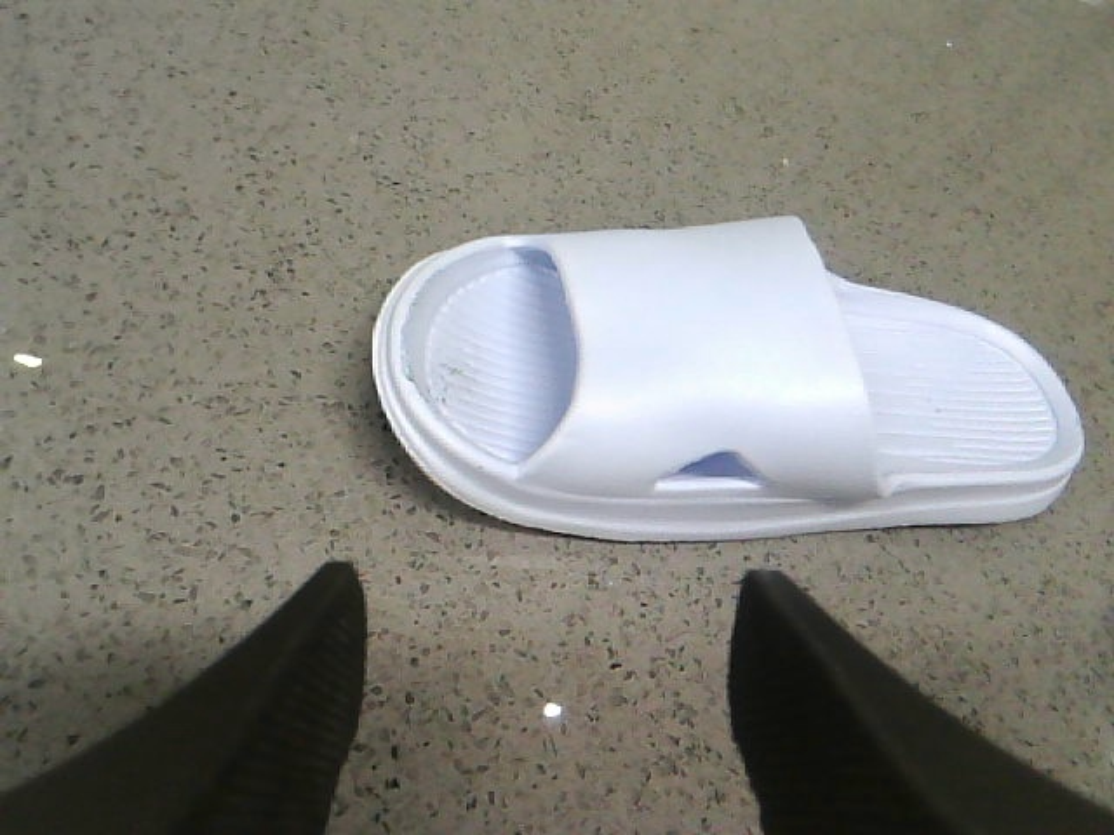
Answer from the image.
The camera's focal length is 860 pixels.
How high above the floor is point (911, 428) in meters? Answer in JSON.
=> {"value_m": 0.028}
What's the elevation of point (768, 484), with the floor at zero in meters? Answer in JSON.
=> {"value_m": 0.032}
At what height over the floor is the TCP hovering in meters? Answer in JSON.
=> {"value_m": 0.099}
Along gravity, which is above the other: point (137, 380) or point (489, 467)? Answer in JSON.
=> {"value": "point (489, 467)"}
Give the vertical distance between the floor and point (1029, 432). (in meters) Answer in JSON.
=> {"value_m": 0.030}
